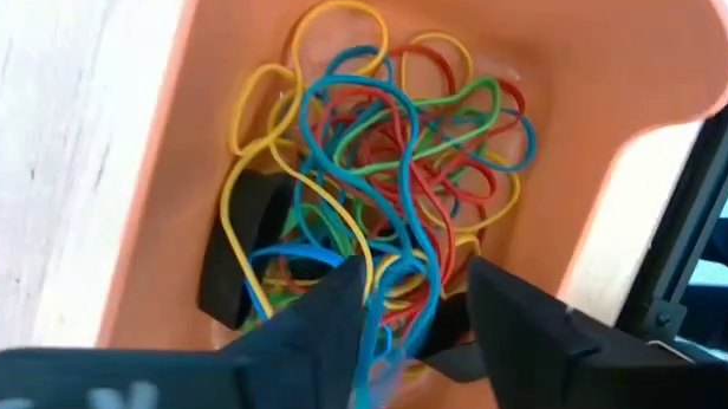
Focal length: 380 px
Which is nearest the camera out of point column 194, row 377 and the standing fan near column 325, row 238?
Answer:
Standing fan not found
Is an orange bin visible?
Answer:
Yes
